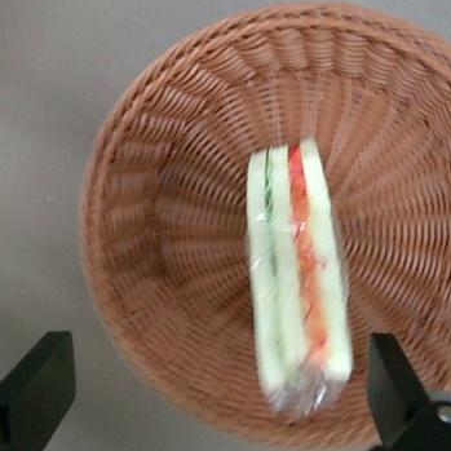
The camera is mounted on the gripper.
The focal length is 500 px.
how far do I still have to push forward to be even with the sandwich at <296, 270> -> 117 millimeters
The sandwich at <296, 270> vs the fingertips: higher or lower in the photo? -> higher
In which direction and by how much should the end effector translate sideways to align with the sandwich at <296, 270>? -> 32 millimeters right
